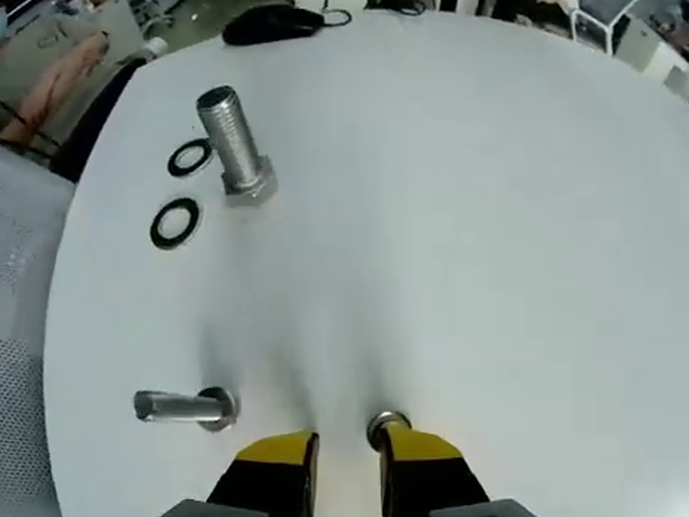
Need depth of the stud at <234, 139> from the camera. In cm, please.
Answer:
The picture puts the stud at <234, 139> at a depth of 13.1 cm.
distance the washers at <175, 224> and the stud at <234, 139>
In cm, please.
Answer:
A straight line from the washers at <175, 224> to the stud at <234, 139> would be 7.0 cm long.
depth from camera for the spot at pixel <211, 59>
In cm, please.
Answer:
Measured from the camera, the spot at pixel <211, 59> is 26.7 cm away.
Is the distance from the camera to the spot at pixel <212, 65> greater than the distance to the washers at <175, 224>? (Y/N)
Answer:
Y
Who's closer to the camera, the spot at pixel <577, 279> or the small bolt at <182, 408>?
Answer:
Comparing the spot at pixel <577, 279> and the small bolt at <182, 408>, the smaller distance from the camera belongs to the small bolt at <182, 408>.
